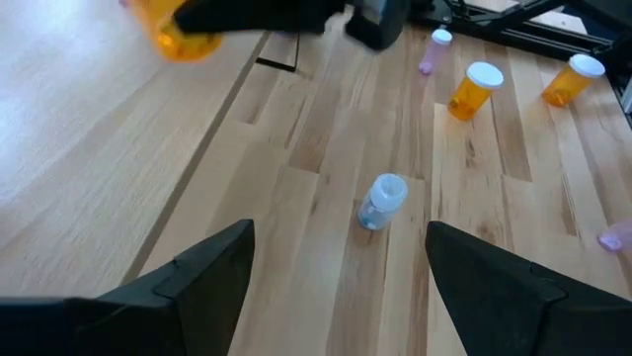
how far ahead of the gripper tips is the pink bottle at (441, 38) along its axis
Measure in m. Just the number.
0.400
fingertips to the white cap at (484, 73), forward component along the approach axis only, in m? Just the number.
0.340
The pink bottle at (441, 38) is on the left or the right of the end effector?
right
Alignment to the white cap at (484, 73), two components please: lateral and vertical. Measure in m.
0.205 right, then 0.046 up
Looking at the wrist camera feed, what's the up/down separation between the pink bottle at (441, 38) and the gripper's pointing line, in m?
0.092 up
